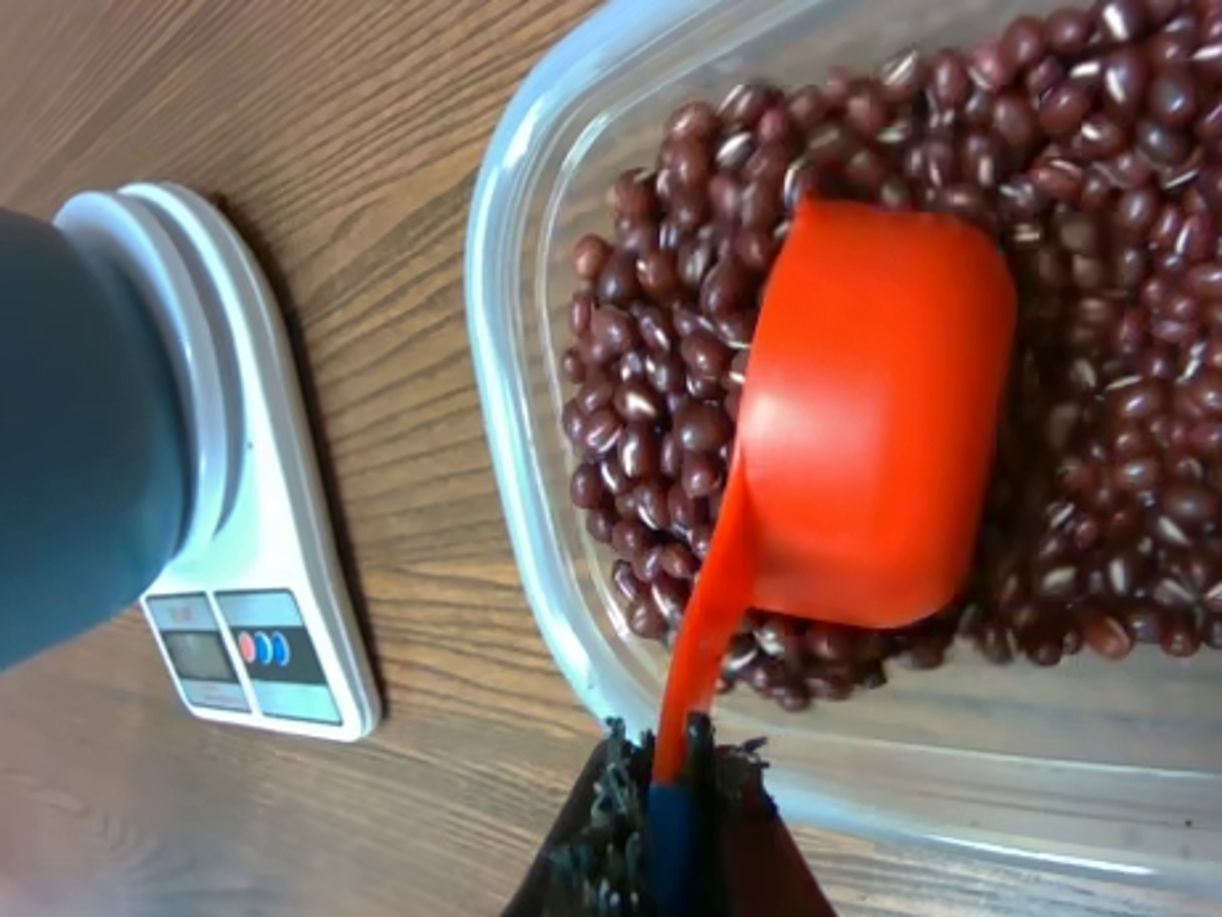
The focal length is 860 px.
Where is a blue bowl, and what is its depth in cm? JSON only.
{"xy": [19, 438], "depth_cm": 23.8}
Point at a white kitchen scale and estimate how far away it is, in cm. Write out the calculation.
Position in the image: (250, 605)
Endpoints: (142, 184), (281, 729)
Span in the image = sqrt((281 - 142)**2 + (729 - 184)**2) = 562 px
Physical span ~ 21.3 cm
Distance = focal length * physical span / span in the image = 860 * 21.3 / 562 = 32.6 cm
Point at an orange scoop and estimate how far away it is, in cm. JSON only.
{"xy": [844, 534], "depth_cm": 10.7}
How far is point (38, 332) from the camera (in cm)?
24.7
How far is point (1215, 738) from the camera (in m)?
0.153
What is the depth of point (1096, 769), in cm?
16.7
